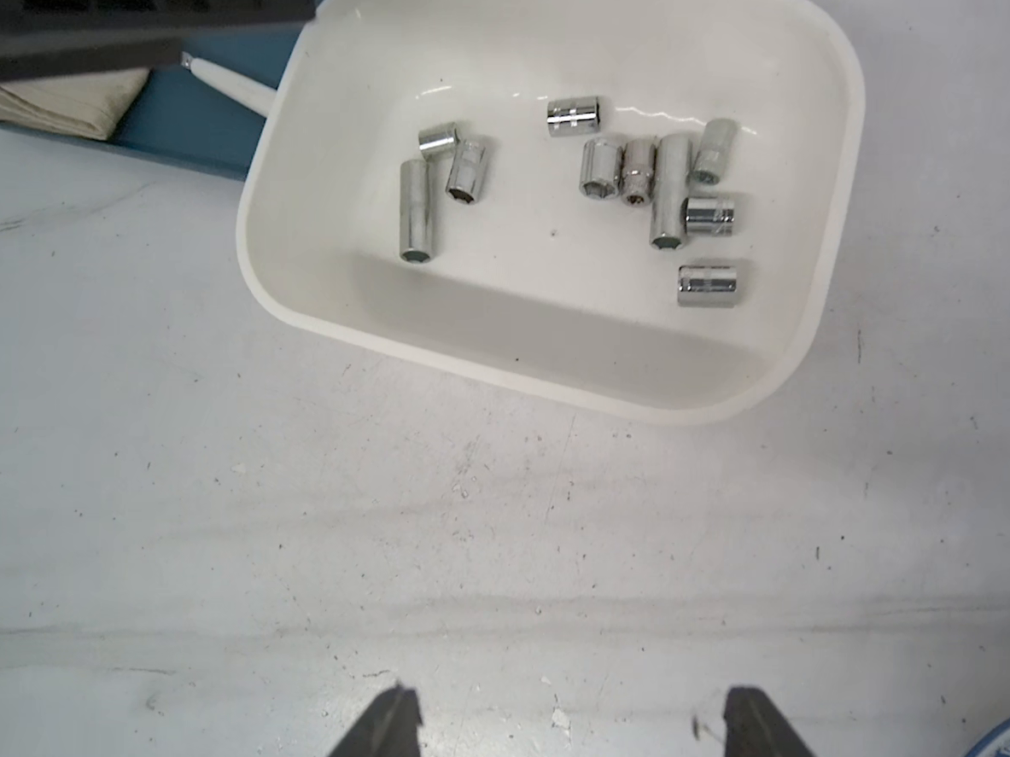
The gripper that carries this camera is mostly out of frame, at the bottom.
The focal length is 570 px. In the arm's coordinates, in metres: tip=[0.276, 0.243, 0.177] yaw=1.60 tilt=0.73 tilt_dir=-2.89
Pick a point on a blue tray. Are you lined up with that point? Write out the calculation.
Blue tray: at (185, 127)
Where the gripper would land if it went straight down: (648, 612)
Error right in the picture ≈ -0.278 m
Error up in the picture ≈ 0.259 m
Picture right, in the arm's axes = (cos(yaw), sin(yaw)) = (cos(1.60), sin(1.60)) = (-0.029, 1.000)
Picture up, in the arm's axes = (-sin(yaw), cos(yaw)) = (-1.000, -0.029)
Move = error right × picture right + error up × picture up = -0.278 × (-0.029, 1.000) + 0.259 × (-1.000, -0.029) = (-0.251, -0.286) m
Goal = tip + move = (0.276, 0.243) + (-0.251, -0.286) = (0.025, -0.043) m
Distance to move = √((-0.251)² + (-0.286)²) = 0.381 m
Lined up (within 0.02 m)? 0.381 ≥ 0.02, so no
